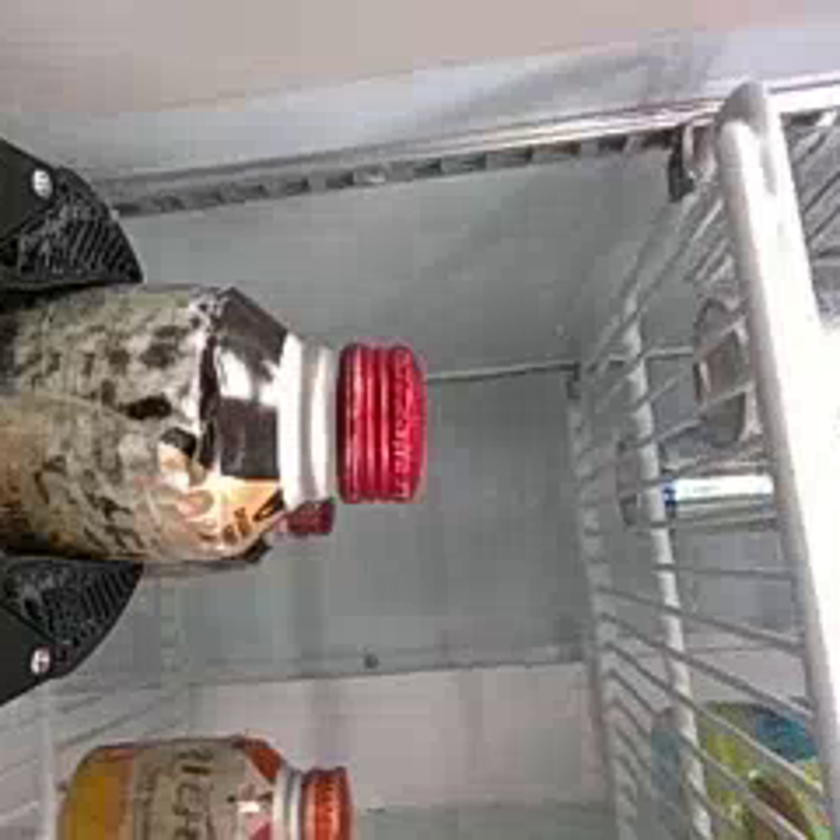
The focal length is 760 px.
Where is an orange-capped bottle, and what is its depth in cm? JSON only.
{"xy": [194, 789], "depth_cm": 33.7}
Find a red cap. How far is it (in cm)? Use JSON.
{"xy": [327, 782], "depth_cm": 35.0}
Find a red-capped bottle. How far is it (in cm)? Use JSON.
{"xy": [106, 425], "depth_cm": 14.7}
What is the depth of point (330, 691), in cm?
49.5
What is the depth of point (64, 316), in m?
0.16
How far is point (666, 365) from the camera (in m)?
0.48
